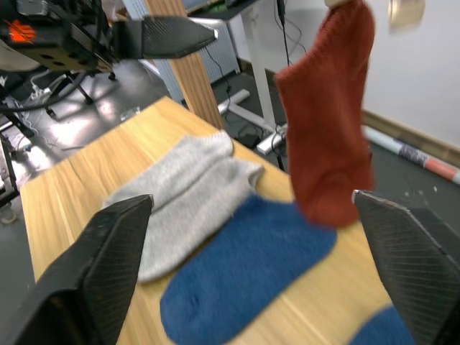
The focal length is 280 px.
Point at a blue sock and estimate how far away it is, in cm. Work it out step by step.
Pixel: (267, 246)
Edge pixels: (211, 243), (270, 302)
Size in the image = sqrt((270 - 211)^2 + (302 - 243)^2) = 83 px
Real size: about 8.3 cm
Distance = focal length * real size / size in the image = 280 * 8.3 / 83 = 28.0 cm
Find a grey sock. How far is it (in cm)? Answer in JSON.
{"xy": [180, 226], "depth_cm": 32.1}
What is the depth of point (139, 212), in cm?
9.0
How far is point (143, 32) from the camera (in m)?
0.181
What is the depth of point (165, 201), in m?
0.352
